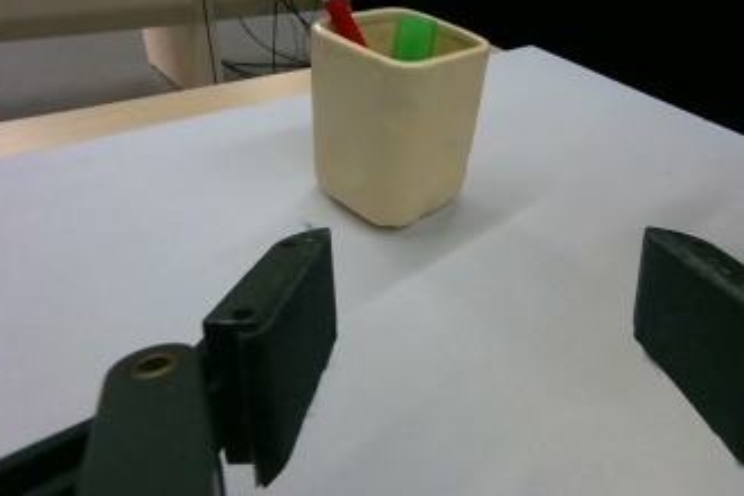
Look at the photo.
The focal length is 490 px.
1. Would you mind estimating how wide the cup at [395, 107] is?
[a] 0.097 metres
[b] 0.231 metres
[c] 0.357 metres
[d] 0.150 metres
a
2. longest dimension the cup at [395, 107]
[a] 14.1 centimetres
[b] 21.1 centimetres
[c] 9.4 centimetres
a
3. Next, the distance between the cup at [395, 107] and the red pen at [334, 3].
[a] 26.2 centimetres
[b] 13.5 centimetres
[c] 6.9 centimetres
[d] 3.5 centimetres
c
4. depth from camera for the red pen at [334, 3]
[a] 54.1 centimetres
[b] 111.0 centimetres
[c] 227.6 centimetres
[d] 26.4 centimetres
d
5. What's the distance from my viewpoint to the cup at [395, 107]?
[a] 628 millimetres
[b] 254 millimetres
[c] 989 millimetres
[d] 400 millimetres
b
